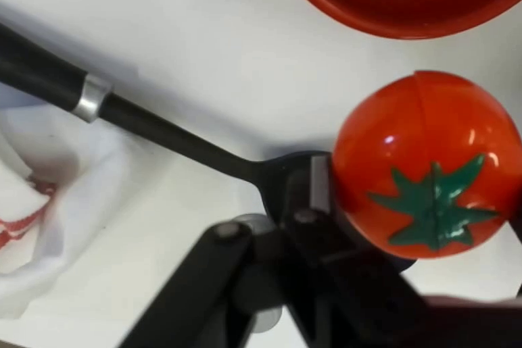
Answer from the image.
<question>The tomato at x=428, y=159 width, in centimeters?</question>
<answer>5.8</answer>
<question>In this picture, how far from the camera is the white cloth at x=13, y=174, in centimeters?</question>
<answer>25.7</answer>
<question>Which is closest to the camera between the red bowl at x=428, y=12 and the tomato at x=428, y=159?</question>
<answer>tomato</answer>
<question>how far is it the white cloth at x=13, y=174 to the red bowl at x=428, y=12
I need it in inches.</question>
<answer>9.0</answer>
